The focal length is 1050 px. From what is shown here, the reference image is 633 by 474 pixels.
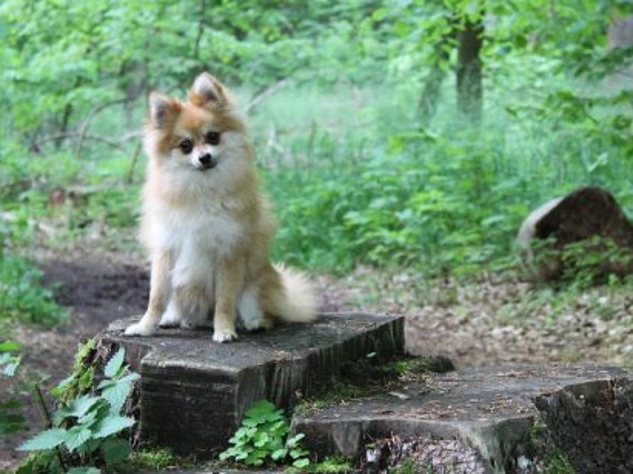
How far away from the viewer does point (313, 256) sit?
1160 cm

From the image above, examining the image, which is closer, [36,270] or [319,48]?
[36,270]

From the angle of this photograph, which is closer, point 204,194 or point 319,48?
point 204,194

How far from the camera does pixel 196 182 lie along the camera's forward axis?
4.32 meters

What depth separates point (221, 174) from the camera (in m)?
4.34

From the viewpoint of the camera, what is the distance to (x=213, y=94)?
4391 mm

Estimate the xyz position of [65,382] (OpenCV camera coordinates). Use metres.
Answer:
(-0.94, 0.54, 3.89)

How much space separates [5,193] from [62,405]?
9.86 metres

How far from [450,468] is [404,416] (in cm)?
26

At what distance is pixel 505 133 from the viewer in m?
13.1

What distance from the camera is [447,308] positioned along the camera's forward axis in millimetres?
9356

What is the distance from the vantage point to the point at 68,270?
1136 cm

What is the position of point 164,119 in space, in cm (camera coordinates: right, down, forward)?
(-64, -49, 436)

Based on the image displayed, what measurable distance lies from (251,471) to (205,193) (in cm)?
145

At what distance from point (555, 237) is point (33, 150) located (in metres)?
11.8

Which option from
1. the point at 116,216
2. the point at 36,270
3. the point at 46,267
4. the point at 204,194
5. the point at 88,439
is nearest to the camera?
the point at 88,439

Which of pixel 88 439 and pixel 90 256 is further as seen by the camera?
pixel 90 256

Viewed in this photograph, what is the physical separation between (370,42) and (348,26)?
0.61 meters

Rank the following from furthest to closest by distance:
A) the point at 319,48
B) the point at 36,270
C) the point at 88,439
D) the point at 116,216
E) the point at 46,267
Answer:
the point at 319,48, the point at 116,216, the point at 46,267, the point at 36,270, the point at 88,439

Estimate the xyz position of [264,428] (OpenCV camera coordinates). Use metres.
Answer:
(-0.17, 0.63, 3.40)

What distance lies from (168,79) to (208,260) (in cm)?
1693

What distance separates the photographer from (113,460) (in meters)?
3.25

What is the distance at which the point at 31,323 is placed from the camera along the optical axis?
8550mm
